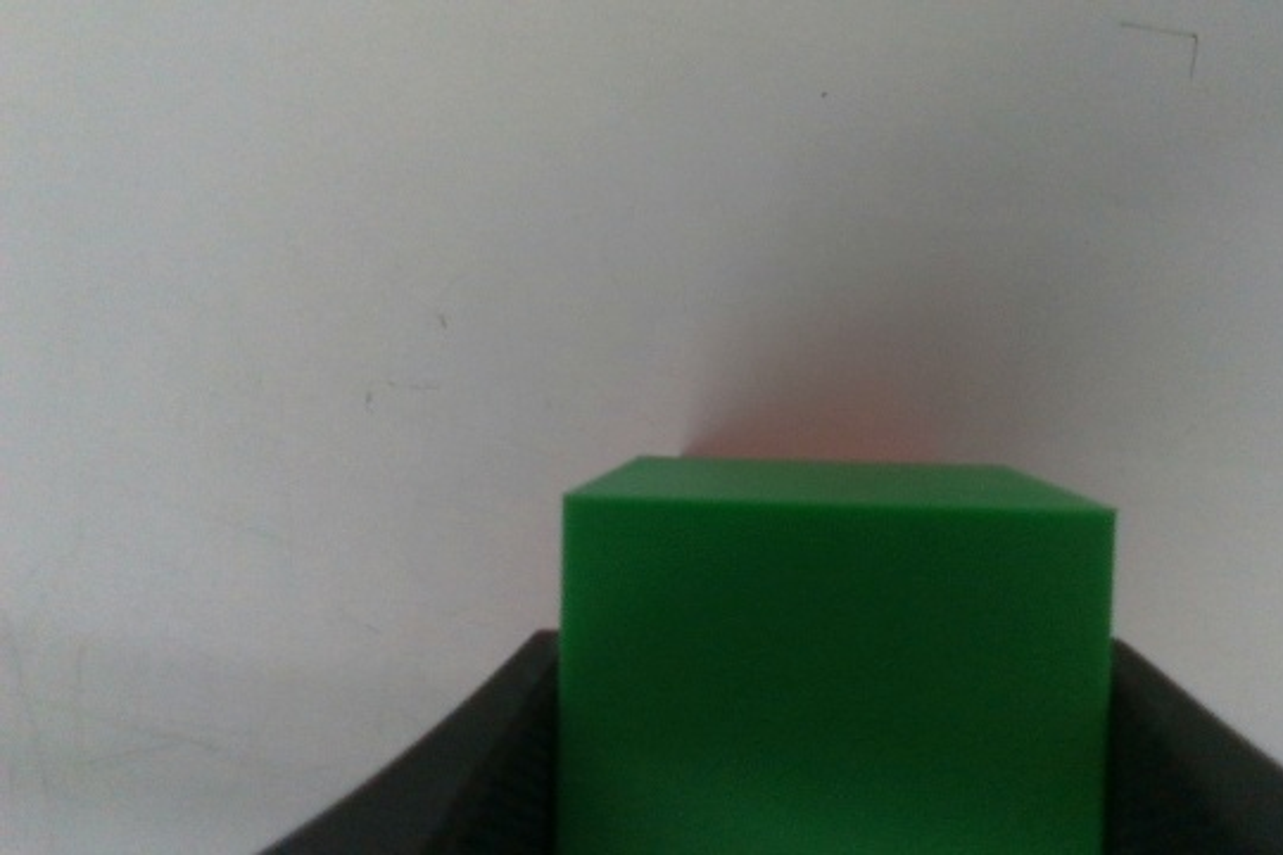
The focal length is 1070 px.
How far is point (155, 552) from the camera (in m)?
0.200
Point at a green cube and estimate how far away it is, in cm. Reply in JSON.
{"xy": [837, 616], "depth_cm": 10.5}
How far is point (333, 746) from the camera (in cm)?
20.2
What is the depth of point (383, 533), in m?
0.199
